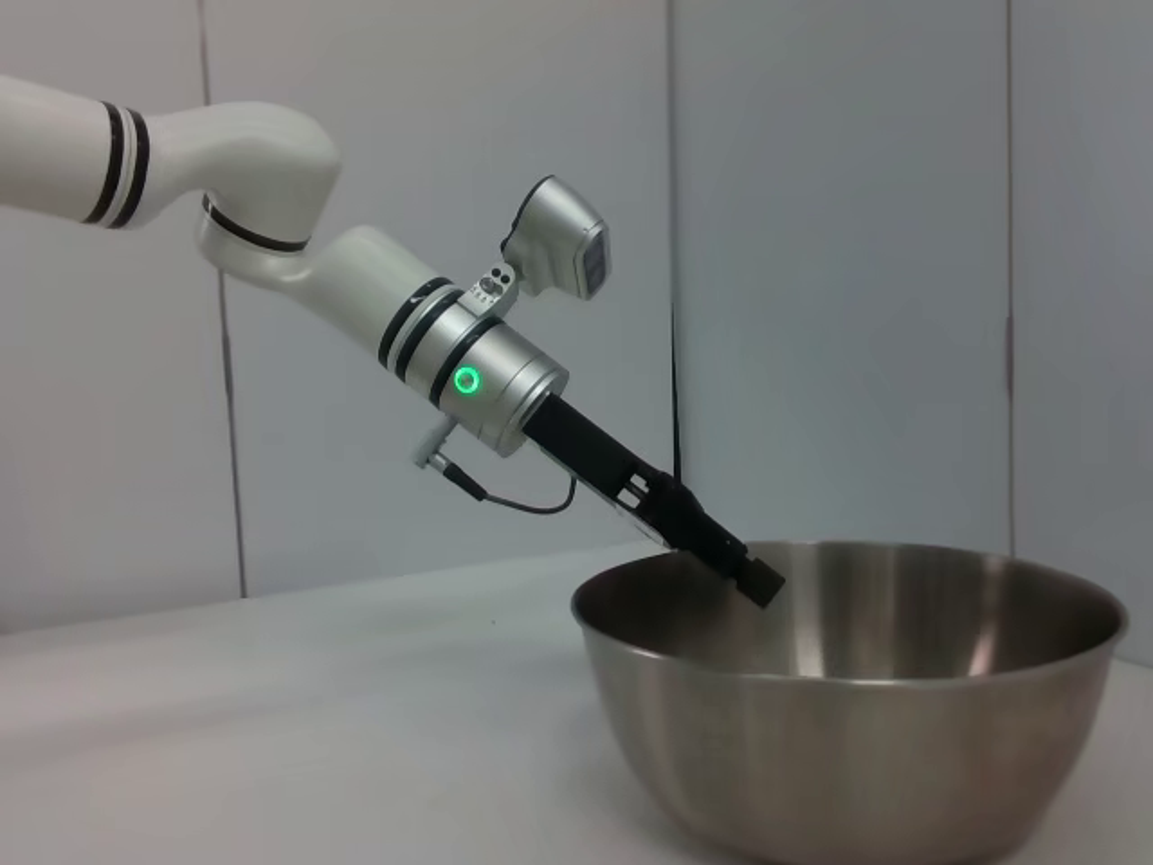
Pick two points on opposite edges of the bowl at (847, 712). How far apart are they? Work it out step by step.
Physical span ~ 18.1 cm
Opposite edges: (604, 703), (1098, 703)
Apparent span = 1098 - 604 = 494 px
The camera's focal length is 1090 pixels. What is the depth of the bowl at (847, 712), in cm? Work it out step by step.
Depth = focal length * physical span / apparent span = 1090 * 18.1 / 494 = 39.9 cm
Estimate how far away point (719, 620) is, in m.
0.546
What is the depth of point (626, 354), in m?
1.025
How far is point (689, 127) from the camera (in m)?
1.001
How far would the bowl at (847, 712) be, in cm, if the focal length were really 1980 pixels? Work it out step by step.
Depth = focal length * physical span / apparent span = 1980 * 18.1 / 494 = 72.5 cm
